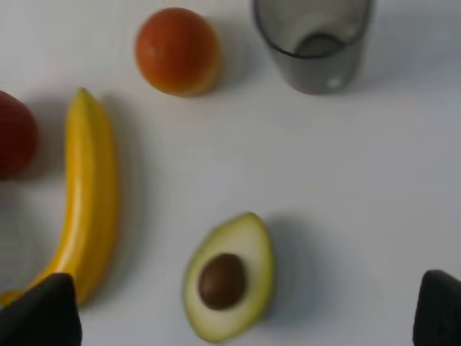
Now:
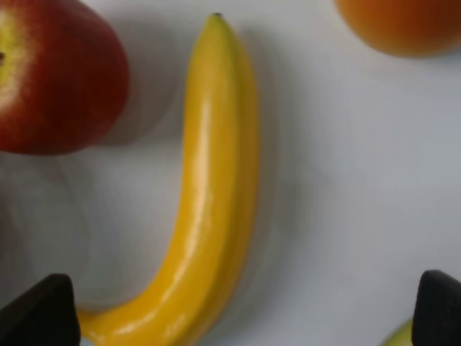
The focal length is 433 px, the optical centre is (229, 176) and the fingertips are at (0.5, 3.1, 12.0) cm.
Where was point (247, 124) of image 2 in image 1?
[100, 144]
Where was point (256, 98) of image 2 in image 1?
[107, 131]
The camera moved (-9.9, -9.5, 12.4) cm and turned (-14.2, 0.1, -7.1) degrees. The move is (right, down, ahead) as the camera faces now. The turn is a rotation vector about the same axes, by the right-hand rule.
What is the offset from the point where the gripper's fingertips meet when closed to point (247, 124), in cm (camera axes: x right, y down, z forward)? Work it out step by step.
In image 1: (100, 144)
Lens distortion: small
Without the rotation = (100, 144) rotated by (14.2, -0.1, 7.1) degrees = (104, 15)
Parallax in x = 104 - 247 = -143 px
Pixels from centre = 104 - 229 = -125 px
Depth = (focal length * move right - pixels from centre * move ahead) / parallax = (433 * (-9.9) - (-125) * 12.4) / (-143) = (-4286.7 - (-1550)) / (-143) = -2736.7 / (-143) = 19.1 cm
Right of the camera = (x - centre x) * depth / focal length = (247 - 229) * 19.1 / 433 = 0.8 cm
Down from the camera = (y - centre y) * depth / focal length = (124 - 176) * 19.1 / 433 = -2.3 cm
From the fingertips = (right, down, depth) - fingertips = (0.8, -2.3, 19.1) - (0.5, 3.1, 12.0) = (0.3, -5.4, 7.1) cm
Between the fingers? no
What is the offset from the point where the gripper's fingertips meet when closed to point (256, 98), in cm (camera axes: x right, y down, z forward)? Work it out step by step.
In image 1: (107, 131)
Lens distortion: small
Without the rotation = (107, 131) rotated by (14.2, -0.1, 7.1) degrees = (112, 1)
Parallax in x = 112 - 256 = -144 px
Pixels from centre = 112 - 229 = -117 px
Depth = (focal length * move right - pixels from centre * move ahead) / parallax = (433 * (-9.9) - (-117) * 12.4) / (-144) = (-4286.7 - (-1450.8)) / (-144) = -2835.9 / (-144) = 19.7 cm
Right of the camera = (x - centre x) * depth / focal length = (256 - 229) * 19.7 / 433 = 1.2 cm
Down from the camera = (y - centre y) * depth / focal length = (98 - 176) * 19.7 / 433 = -3.5 cm
From the fingertips = (right, down, depth) - fingertips = (1.2, -3.5, 19.7) - (0.5, 3.1, 12.0) = (0.7, -6.6, 7.7) cm
Between the fingers? no
